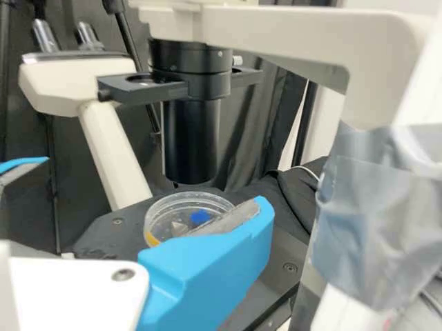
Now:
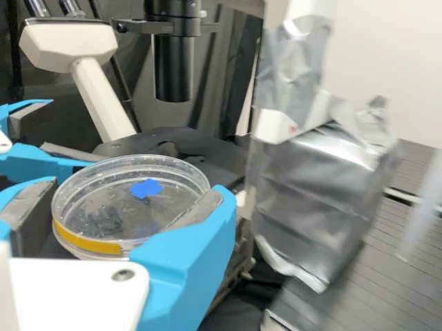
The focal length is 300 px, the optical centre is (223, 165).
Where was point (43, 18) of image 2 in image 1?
[46, 55]
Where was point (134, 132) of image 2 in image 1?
[147, 196]
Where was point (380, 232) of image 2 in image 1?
out of view
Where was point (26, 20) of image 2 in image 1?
[25, 57]
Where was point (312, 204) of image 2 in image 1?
out of view
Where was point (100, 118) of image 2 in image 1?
[107, 177]
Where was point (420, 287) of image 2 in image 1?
out of view
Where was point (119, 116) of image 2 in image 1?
[130, 175]
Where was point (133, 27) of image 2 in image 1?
[123, 96]
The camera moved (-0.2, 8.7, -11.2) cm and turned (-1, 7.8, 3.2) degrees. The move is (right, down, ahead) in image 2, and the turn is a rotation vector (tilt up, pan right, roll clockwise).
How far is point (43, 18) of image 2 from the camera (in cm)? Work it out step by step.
Match in image 1: (46, 55)
Lens distortion: small
With the camera's turn undone = (46, 55) rotated by (1, -7.8, -3.2) degrees = (-23, 50)
Disparity in x = -23 - 43 = -66 px
Pixels from centre = -23 - 223 = -246 px
Depth = (focal length * move right - pixels from centre * move ahead) / disparity = (300 * (-0.2) - (-246) * (-11.2)) / (-66) = (-60 - 2755.2) / (-66) = -2815.2 / (-66) = 42.7 cm
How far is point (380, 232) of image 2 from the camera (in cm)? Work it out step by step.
Match in image 1: out of view, so can't triangulate
Depth by eye: about 32.7 cm
